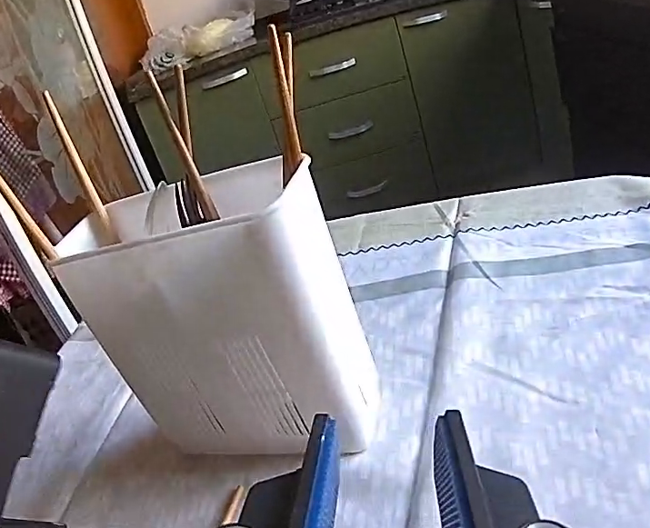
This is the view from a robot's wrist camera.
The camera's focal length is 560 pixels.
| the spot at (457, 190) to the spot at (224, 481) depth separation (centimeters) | 162.0 |
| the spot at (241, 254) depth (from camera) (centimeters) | 23.3 |
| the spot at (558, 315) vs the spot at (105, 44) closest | spot at (558, 315) |
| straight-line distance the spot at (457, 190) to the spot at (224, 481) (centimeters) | 174.8 |
